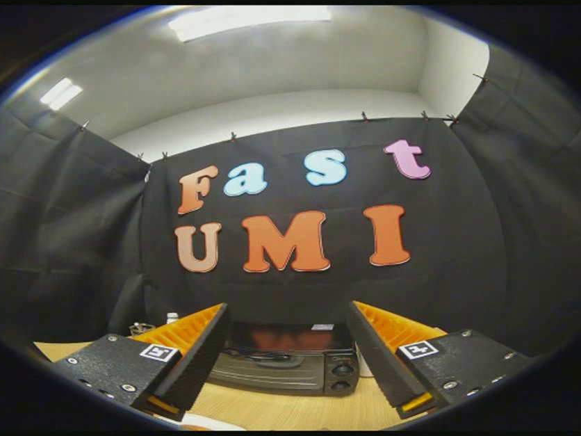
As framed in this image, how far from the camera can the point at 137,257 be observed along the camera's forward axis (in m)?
1.106

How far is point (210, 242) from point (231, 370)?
0.794m

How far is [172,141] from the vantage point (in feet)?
6.953

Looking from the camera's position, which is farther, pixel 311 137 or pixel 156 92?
pixel 156 92

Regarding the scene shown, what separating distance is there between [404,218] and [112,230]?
1515mm

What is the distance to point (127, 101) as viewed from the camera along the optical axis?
5.705 feet

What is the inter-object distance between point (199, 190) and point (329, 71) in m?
1.946

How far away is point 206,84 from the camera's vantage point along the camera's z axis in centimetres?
188.1

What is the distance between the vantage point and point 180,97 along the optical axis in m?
1.959

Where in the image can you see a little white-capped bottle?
[172, 317]

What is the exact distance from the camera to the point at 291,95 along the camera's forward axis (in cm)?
211.1

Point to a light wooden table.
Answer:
(297,410)

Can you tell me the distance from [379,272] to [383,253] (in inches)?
3.65

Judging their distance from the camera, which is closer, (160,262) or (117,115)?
(160,262)

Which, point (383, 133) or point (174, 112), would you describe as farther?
point (174, 112)

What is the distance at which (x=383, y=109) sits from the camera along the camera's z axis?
192.1cm

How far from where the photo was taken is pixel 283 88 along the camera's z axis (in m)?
2.089

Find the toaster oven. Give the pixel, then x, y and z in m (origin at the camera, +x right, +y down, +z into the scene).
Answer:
[283,364], at (-0.013, 0.339, 0.368)

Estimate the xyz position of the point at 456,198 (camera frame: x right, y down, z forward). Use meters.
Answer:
(0.788, -0.116, 0.866)

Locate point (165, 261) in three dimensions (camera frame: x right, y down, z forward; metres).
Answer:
(-0.695, 0.268, 1.110)
